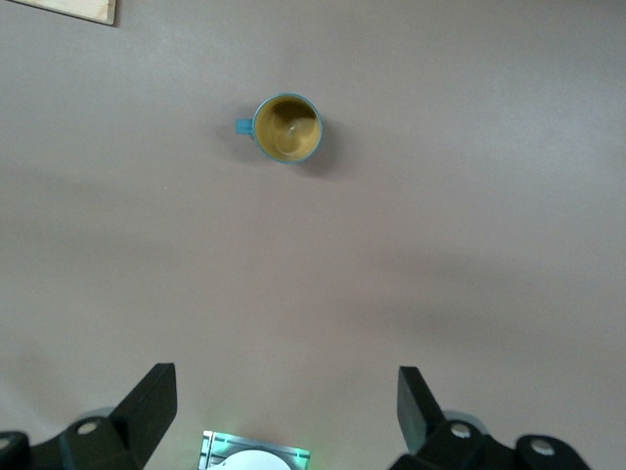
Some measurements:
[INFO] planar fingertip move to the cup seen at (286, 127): left: 0.03 m / up: 0.17 m
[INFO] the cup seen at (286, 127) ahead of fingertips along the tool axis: 0.39 m
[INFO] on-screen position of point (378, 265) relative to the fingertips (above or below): above
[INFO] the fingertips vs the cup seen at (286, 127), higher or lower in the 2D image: lower
